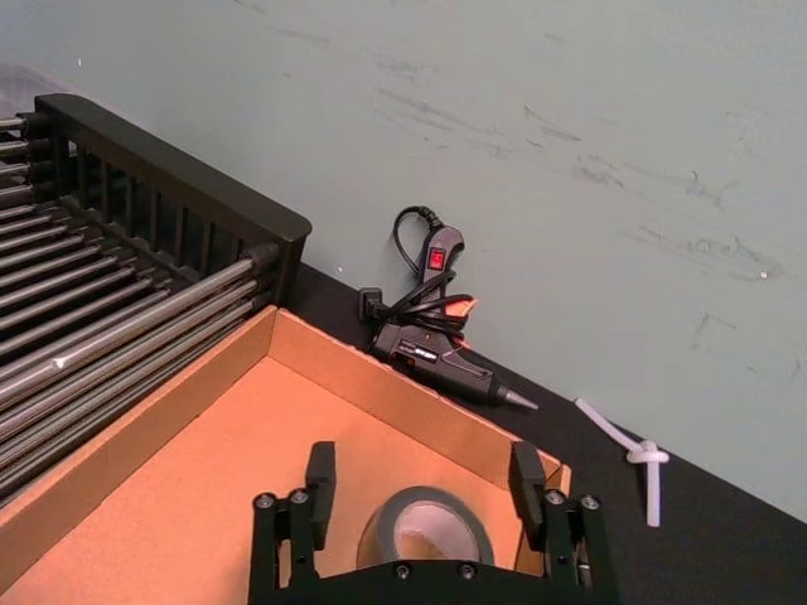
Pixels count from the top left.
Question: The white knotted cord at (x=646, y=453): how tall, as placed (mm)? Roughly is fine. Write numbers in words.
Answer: twenty millimetres

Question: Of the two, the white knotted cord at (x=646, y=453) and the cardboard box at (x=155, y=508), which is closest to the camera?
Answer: the cardboard box

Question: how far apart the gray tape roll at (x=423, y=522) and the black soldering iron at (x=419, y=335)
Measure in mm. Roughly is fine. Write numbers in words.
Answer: one hundred thirty-four millimetres

